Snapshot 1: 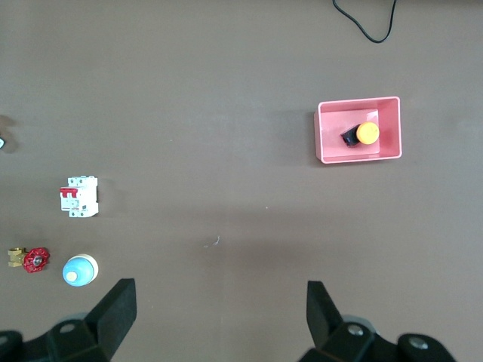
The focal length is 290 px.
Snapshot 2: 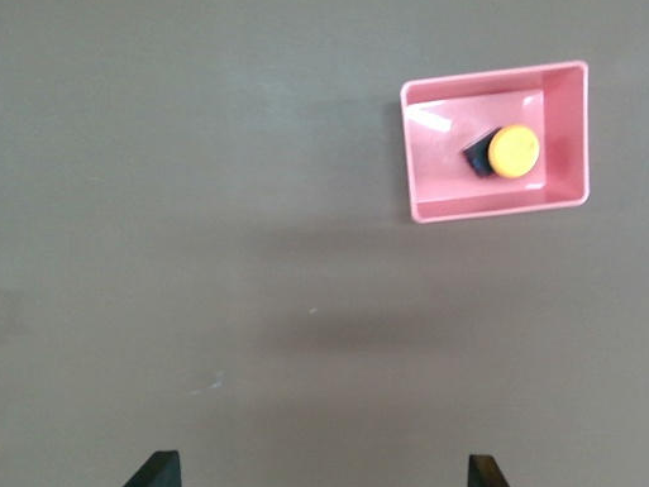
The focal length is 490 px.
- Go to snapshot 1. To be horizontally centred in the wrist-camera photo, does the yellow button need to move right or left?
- left
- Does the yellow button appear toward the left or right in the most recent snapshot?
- right
